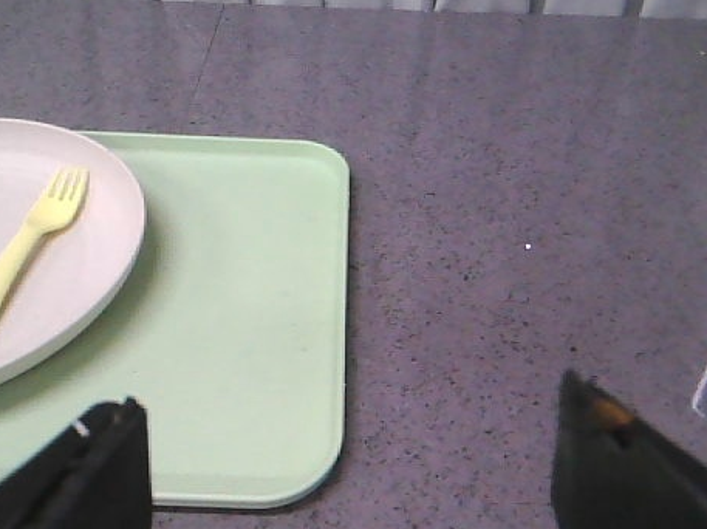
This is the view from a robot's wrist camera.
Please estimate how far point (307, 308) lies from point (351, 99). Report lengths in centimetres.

22.5 centimetres

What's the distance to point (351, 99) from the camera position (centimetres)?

57.2 centimetres

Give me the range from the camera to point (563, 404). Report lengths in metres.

0.113 metres

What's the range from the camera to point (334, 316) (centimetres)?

40.0 centimetres

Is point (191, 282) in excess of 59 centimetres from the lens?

No

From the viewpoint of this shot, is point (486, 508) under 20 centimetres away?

No

